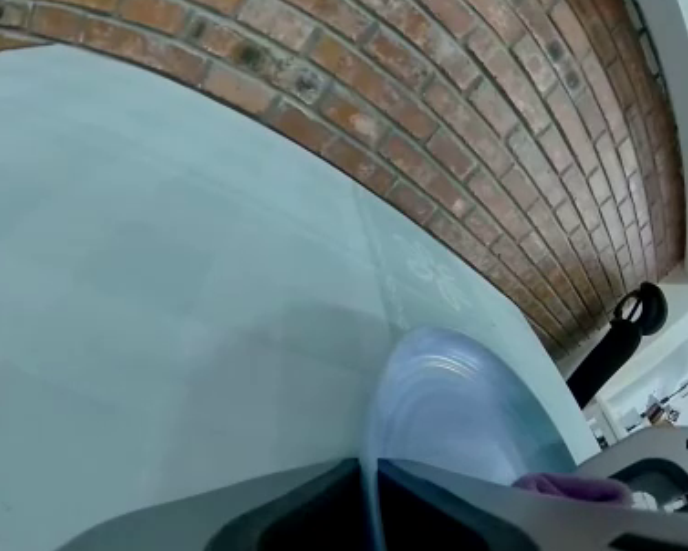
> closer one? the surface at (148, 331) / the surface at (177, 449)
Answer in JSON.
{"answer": "surface at (177, 449)"}
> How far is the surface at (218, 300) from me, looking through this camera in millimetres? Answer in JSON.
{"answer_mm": 138}
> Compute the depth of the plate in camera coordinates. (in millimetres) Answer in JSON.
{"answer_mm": 168}
